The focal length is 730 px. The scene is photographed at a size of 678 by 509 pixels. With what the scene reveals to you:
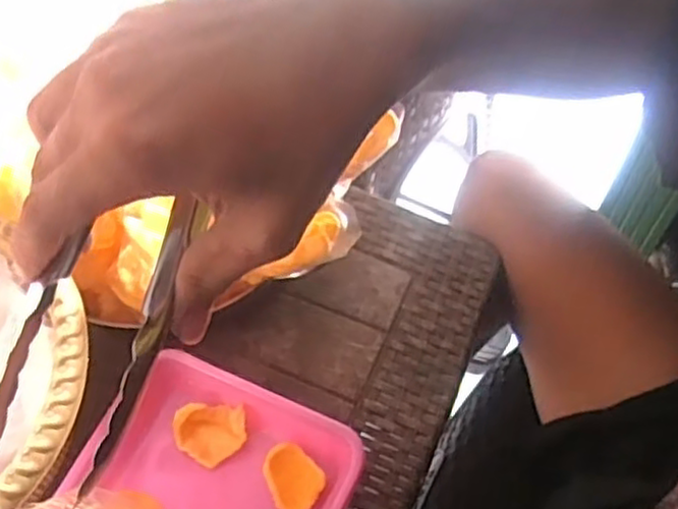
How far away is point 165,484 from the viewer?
0.50 meters

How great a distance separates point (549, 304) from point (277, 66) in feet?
1.46

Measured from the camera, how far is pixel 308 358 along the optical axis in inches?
23.31

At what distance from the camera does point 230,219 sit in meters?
0.25

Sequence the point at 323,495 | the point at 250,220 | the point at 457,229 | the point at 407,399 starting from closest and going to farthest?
the point at 250,220, the point at 323,495, the point at 407,399, the point at 457,229

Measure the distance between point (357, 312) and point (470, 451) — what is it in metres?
0.18

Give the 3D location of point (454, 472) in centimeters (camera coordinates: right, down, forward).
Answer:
(10.7, 20.4, 66.7)

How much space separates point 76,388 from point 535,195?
0.40 metres

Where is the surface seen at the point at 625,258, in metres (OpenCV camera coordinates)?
(0.246, 0.005, 0.641)

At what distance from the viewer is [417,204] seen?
1.24 m

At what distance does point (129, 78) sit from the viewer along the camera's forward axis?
23.0cm

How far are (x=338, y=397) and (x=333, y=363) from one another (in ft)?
0.10

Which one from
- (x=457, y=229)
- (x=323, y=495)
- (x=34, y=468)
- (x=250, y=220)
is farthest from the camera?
(x=457, y=229)

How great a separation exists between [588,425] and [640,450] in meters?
0.05

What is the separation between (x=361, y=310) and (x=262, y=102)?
1.290 ft

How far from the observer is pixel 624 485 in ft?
1.82

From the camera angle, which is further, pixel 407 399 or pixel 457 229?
pixel 457 229

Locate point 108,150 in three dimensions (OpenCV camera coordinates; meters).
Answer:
(-0.069, -0.031, 0.220)

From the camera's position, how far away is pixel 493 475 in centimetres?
63.9

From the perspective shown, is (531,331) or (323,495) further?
(531,331)

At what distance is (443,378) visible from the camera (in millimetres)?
585

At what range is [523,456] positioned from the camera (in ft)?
2.07
